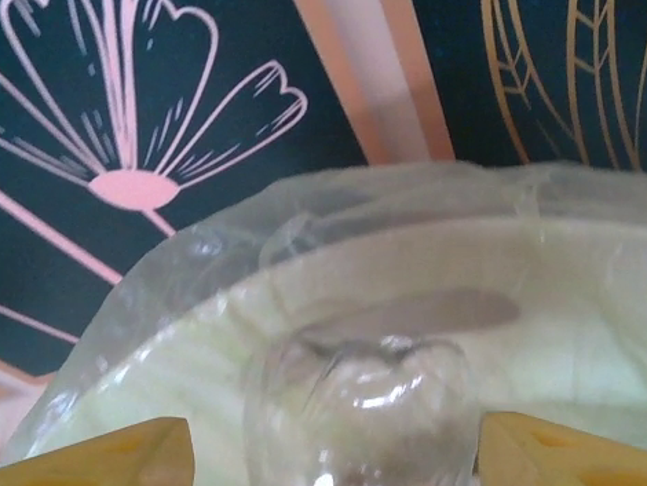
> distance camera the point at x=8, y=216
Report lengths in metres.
Close to 0.285 metres.
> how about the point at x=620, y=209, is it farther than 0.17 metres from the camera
No.
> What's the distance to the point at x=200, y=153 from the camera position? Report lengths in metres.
Roughly 0.265 metres from the viewpoint.
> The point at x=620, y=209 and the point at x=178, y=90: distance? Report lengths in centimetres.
18.4 centimetres
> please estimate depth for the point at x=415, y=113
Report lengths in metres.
The camera is 0.259 metres from the point at x=415, y=113.
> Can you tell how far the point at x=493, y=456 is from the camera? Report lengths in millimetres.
Close to 86 millimetres.
